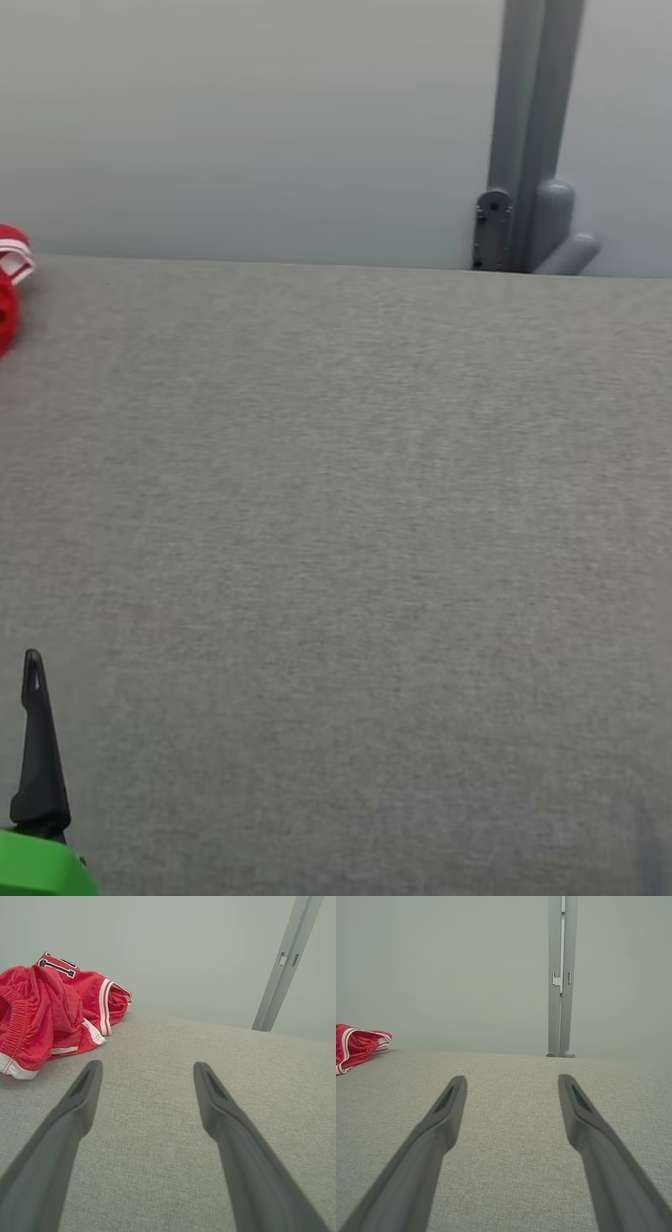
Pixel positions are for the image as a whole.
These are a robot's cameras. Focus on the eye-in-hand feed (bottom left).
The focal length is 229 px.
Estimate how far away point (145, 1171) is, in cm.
20.2
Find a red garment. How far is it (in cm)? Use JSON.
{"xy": [42, 1017], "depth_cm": 26.6}
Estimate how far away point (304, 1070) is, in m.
0.343
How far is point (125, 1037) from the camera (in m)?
0.391
